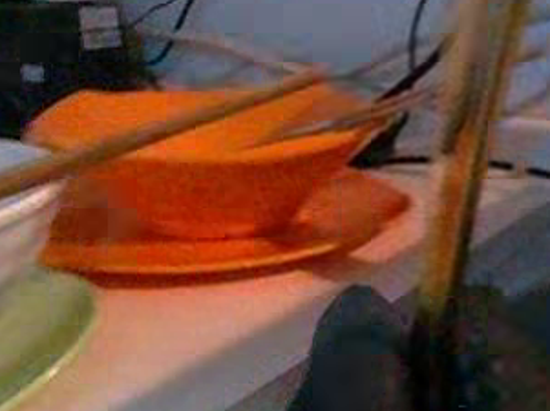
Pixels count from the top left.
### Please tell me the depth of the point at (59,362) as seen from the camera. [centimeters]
24.2

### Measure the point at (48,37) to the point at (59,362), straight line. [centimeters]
44.9

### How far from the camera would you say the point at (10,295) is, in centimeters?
22.9

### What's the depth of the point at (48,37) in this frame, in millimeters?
635

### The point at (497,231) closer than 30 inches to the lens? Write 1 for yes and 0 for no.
1

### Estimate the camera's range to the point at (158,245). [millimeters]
366

